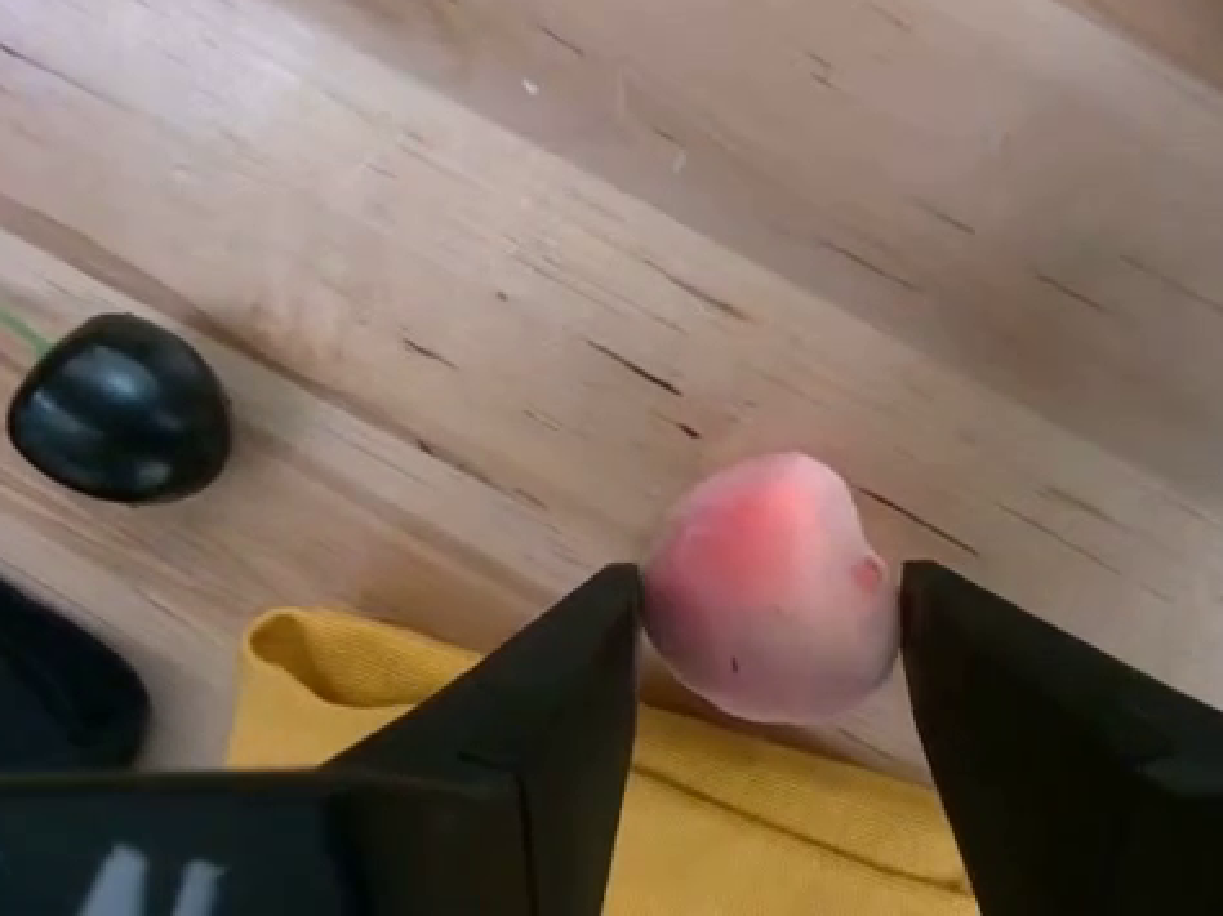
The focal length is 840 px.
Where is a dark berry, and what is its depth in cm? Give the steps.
Location: (122, 414)
Edges: (87, 494), (169, 330)
Size in pixels = √((169 − 87)² + (494 − 330)²) = 183 px
Real size ≈ 2.4 cm
Depth = focal length × real size ÷ size in pixels = 840 × 2.4 ÷ 183 = 11.0 cm
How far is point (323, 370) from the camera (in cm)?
12.1
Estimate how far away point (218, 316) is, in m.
0.120
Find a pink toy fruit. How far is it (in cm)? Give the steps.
Location: (770, 594)
Edges: (697, 483), (843, 711)
Size in pixels = √((843 − 697)² + (711 − 483)²) = 271 px
Real size ≈ 3.4 cm
Depth = focal length × real size ÷ size in pixels = 840 × 3.4 ÷ 271 = 10.5 cm
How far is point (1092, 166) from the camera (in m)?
0.105
